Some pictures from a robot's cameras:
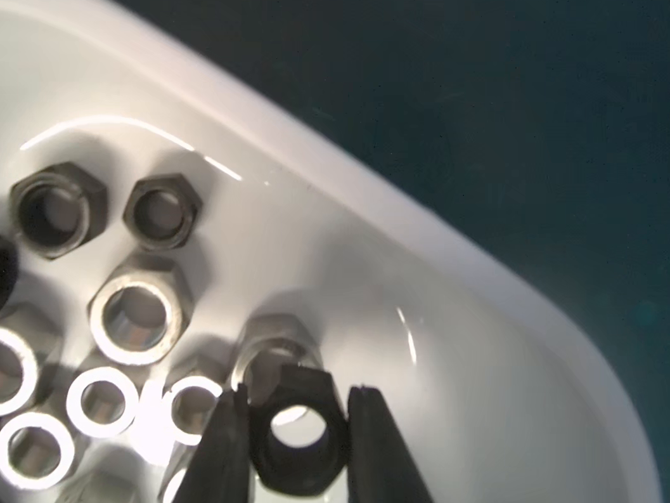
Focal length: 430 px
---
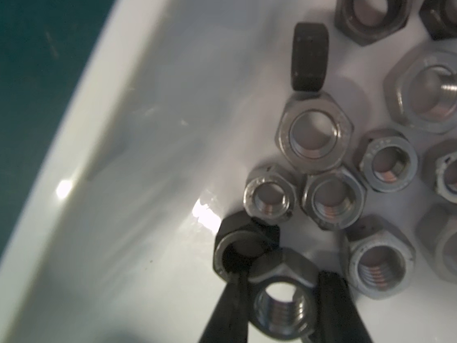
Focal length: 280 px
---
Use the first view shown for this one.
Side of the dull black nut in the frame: left.
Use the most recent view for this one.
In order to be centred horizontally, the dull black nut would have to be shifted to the left.
